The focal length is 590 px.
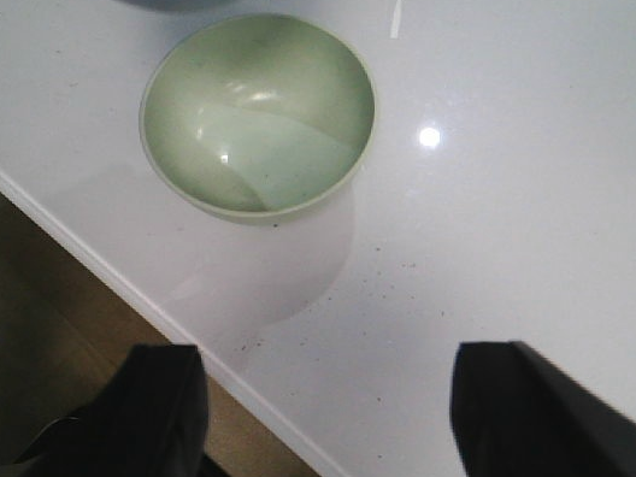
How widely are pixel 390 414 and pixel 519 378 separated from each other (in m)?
0.24

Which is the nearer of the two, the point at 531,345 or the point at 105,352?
the point at 531,345

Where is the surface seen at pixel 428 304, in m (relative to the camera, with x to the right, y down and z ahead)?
(0.065, 0.039, 0.351)

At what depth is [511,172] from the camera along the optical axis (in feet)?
1.25

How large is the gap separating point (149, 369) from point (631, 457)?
72mm

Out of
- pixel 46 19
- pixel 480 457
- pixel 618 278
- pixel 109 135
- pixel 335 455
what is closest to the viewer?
pixel 480 457

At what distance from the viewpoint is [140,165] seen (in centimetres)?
38.7

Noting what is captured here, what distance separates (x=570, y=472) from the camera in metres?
0.08

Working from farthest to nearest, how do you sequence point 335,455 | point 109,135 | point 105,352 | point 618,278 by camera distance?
point 105,352, point 109,135, point 618,278, point 335,455

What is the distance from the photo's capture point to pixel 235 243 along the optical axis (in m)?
0.37

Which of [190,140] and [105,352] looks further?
[105,352]

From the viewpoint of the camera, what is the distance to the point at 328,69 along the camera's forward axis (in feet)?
1.18

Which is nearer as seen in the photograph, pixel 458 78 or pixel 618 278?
pixel 618 278

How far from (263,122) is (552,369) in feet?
1.00

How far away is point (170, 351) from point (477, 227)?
0.958 ft

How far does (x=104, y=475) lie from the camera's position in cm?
7.8

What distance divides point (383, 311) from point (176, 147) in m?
0.16

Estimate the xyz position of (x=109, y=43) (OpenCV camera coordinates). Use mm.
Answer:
(-150, -139, 425)

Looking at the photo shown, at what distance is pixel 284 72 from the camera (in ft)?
1.22

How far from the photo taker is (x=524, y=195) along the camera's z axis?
1.232 feet

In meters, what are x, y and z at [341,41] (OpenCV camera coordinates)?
(0.014, -0.114, 0.341)

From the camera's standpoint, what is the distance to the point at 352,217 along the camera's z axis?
14.62 inches

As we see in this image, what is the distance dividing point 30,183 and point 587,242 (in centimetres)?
35.2
